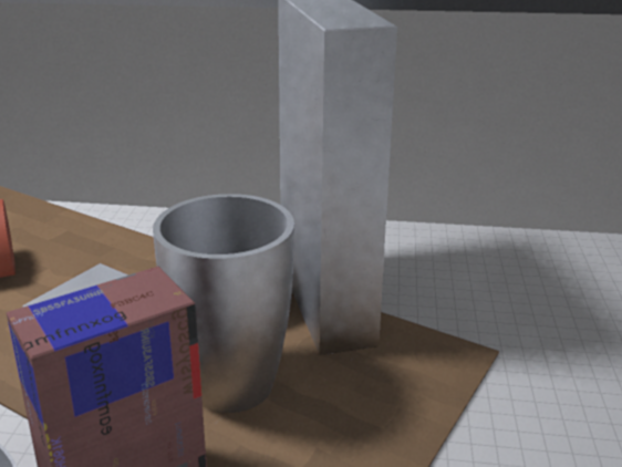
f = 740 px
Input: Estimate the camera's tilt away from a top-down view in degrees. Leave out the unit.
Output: 62
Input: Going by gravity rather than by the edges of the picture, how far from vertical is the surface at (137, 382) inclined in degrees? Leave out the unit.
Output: 0
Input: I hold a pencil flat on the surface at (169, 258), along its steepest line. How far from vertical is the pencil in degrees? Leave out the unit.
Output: 1
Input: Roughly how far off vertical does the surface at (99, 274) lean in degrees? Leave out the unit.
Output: 90
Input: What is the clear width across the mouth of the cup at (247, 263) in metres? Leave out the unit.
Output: 0.07
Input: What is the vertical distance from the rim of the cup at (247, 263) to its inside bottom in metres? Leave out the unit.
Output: 0.10
